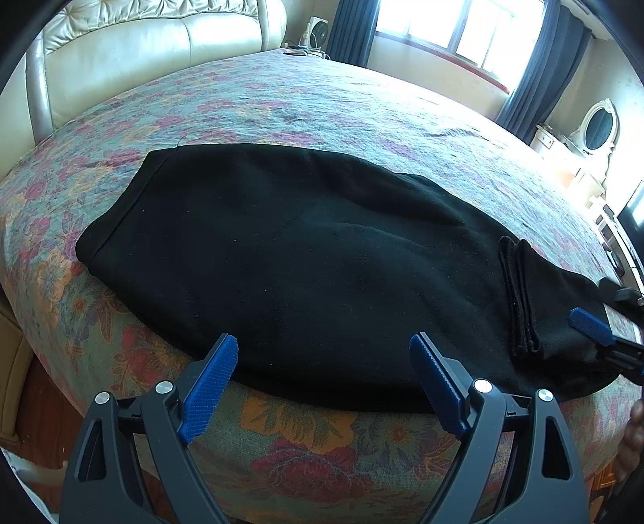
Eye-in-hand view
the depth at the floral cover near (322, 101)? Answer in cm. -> approx. 44.3 cm
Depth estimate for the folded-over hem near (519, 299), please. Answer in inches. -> approx. 7.0 in
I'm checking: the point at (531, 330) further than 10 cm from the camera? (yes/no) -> yes
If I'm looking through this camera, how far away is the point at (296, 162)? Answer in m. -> approx. 0.209 m
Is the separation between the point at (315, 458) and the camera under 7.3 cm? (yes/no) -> no
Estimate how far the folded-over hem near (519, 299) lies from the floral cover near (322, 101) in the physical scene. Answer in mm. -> approx. 504 mm
